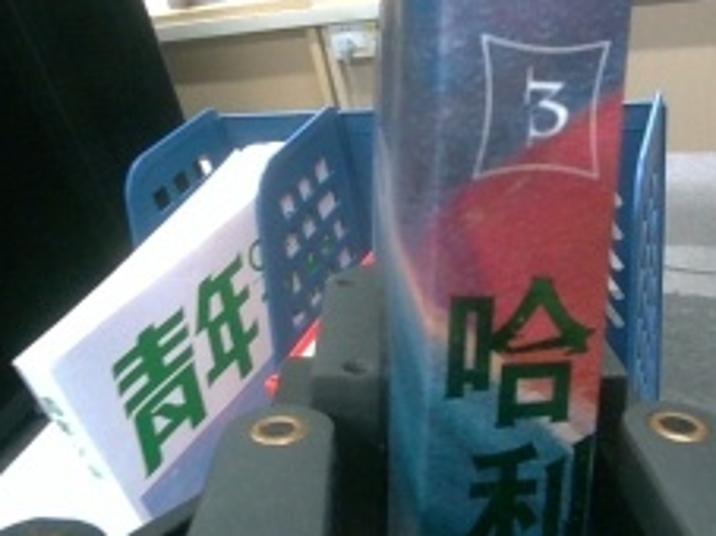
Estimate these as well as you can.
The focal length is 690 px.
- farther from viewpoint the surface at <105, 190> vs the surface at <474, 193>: The surface at <105, 190>
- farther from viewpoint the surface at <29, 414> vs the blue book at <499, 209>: The surface at <29, 414>
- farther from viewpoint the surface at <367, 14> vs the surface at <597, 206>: The surface at <367, 14>
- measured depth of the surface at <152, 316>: 10.8 inches
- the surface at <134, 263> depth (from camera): 11.4 inches
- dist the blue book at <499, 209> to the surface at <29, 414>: 68.9 inches
